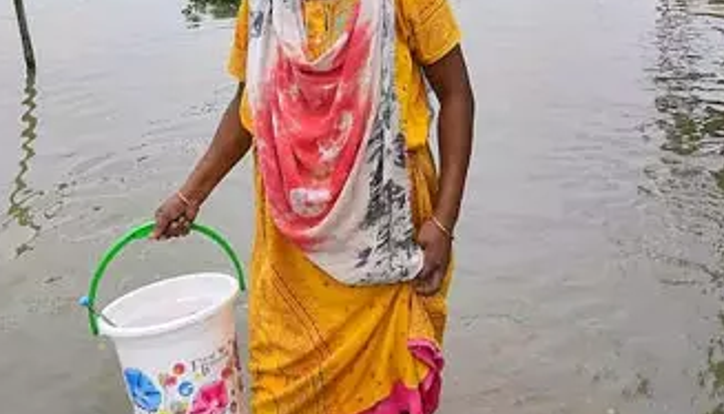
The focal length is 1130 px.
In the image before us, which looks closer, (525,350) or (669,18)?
(525,350)

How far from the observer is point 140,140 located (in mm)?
6958

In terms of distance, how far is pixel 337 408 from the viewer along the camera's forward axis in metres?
2.61

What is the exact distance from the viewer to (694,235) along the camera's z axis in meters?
4.76

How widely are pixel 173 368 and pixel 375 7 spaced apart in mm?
946

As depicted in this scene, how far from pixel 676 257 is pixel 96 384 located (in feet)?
7.59

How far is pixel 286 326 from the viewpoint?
2584 mm

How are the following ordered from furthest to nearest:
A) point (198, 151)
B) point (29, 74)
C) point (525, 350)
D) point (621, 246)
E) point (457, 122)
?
point (29, 74)
point (198, 151)
point (621, 246)
point (525, 350)
point (457, 122)

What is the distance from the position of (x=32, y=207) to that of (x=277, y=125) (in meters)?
3.58

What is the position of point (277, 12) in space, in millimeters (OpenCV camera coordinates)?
(-179, -413, 2406)

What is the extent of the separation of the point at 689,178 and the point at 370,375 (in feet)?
11.1

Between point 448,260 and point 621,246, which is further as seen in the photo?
point 621,246

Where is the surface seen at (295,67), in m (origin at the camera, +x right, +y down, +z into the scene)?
(-0.14, -0.29, 2.38)

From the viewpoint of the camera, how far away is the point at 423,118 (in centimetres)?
252

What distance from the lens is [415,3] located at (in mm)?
2408

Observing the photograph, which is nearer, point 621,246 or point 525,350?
point 525,350

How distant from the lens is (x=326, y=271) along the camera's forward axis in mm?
2520

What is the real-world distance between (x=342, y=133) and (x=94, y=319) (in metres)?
0.76

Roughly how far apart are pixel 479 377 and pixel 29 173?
11.6 ft

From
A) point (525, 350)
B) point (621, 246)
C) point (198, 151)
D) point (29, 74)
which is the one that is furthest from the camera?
point (29, 74)

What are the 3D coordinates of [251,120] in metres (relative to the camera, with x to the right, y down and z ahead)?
(-0.25, -0.20, 2.59)

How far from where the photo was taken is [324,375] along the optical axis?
2.56 metres

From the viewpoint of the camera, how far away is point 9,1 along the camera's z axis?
1382 cm
